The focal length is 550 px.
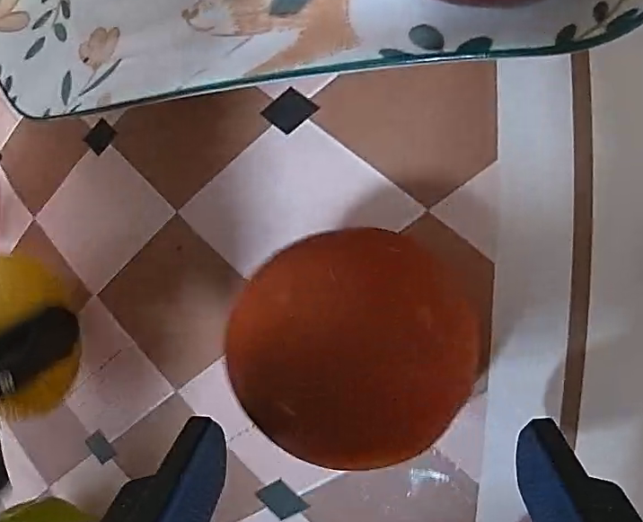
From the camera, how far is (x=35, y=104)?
0.179 m

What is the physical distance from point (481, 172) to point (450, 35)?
0.124 ft

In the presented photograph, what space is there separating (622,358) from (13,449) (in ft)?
0.859

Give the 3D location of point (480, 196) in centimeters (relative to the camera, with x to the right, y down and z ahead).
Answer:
(4.1, -1.7, 14.0)

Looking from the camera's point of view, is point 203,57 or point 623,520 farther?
point 203,57

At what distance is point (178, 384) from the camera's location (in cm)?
18.3

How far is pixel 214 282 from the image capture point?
176 millimetres

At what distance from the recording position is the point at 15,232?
8.84 inches

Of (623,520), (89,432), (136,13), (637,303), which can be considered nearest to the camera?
(623,520)

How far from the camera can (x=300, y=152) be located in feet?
0.532

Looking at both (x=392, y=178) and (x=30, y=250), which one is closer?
(x=392, y=178)

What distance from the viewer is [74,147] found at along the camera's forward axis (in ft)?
0.677

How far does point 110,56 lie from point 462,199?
13.6cm

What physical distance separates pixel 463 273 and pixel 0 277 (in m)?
0.138

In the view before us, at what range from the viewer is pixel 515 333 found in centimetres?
13.6

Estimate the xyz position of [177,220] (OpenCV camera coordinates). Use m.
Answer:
(-0.048, -0.014, 0.182)

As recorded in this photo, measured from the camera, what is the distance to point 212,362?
0.578 feet
